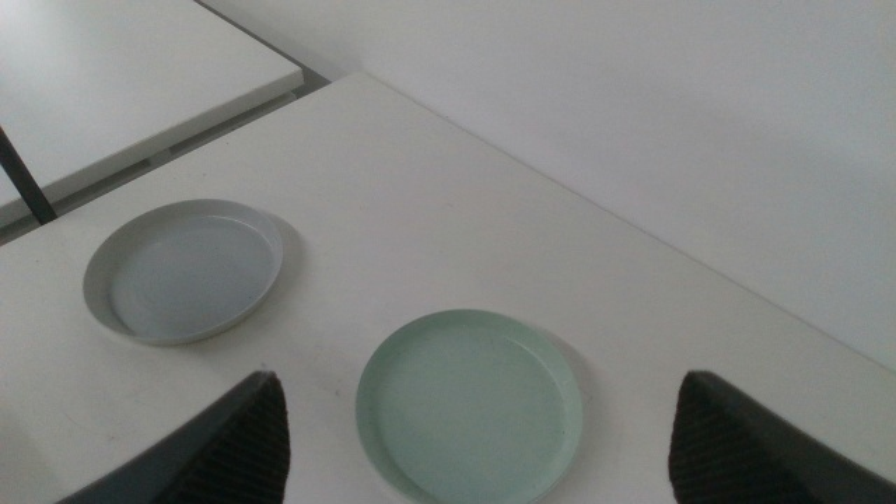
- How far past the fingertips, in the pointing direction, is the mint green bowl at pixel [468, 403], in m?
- 0.360 metres
